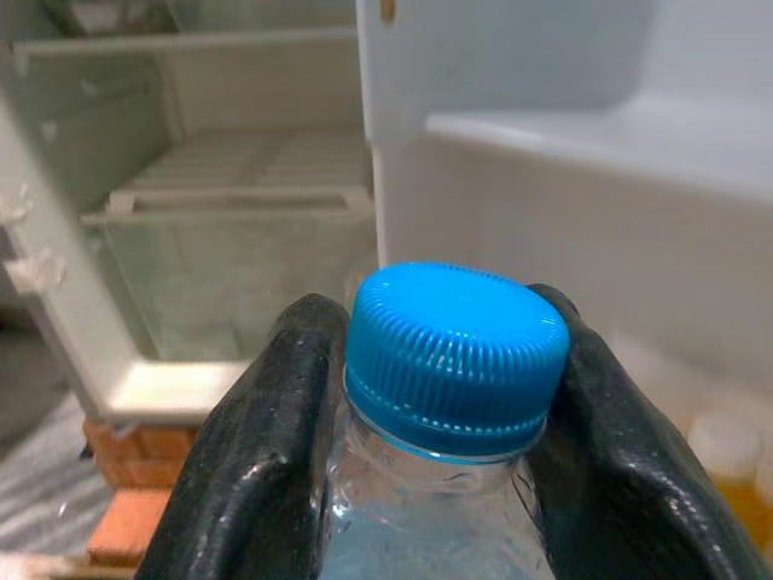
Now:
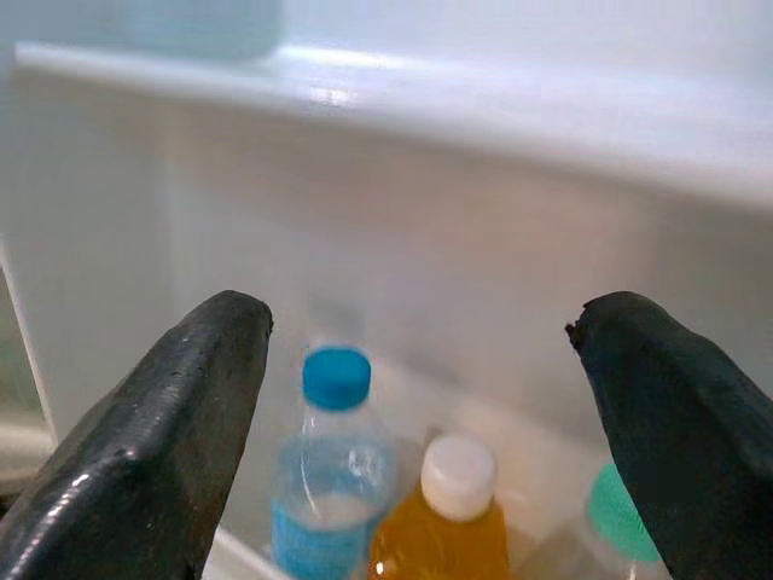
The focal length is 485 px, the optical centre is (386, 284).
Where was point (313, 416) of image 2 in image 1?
hidden
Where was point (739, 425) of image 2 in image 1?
on the gripper
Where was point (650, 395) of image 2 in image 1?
on the gripper
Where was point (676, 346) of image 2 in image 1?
on the gripper
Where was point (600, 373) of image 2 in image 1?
on the gripper
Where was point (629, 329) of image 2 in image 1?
on the gripper
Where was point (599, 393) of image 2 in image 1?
on the gripper
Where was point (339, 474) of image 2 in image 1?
hidden
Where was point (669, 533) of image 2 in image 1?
on the gripper
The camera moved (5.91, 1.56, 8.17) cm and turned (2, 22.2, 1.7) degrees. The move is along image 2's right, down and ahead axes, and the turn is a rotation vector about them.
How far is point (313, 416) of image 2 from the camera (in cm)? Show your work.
Match in image 1: hidden, so can't triangulate
Depth by eye ≈ 20.2 cm
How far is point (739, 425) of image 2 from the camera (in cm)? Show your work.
Match in image 1: it moves with the camera, so can't triangulate
Depth by eye ≈ 6.2 cm
